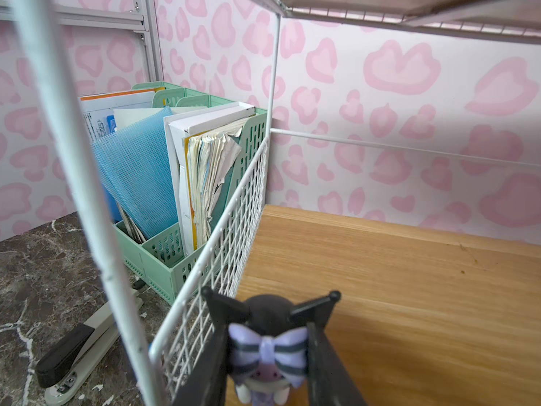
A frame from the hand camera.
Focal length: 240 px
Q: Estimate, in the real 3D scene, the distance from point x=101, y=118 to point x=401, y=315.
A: 0.575 meters
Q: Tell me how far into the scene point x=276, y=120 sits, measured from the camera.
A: 0.503 meters
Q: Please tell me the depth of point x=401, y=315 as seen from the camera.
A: 0.165 meters
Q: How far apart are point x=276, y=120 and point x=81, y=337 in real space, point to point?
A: 0.457 meters
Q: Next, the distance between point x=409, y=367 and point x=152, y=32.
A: 0.763 meters
